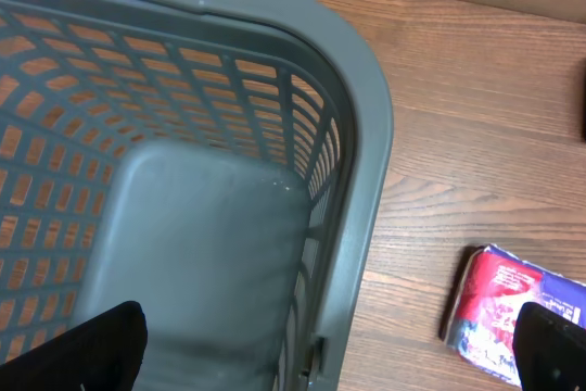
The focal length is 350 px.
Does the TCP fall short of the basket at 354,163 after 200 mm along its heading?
no

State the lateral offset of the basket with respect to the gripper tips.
right: 13 mm

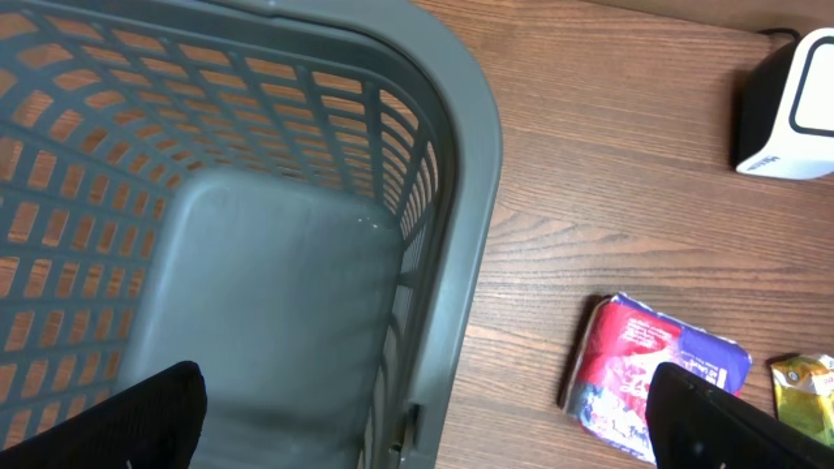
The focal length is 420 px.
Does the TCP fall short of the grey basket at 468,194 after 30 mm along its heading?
yes

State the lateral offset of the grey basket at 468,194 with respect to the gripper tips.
right: 18 mm

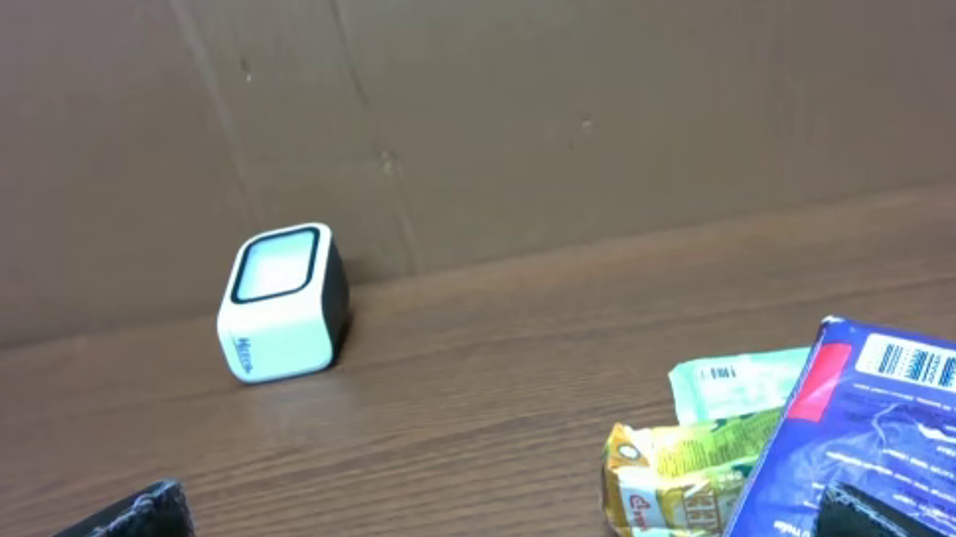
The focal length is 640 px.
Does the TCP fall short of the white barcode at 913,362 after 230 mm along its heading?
no

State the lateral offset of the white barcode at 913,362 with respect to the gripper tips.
right: 142 mm

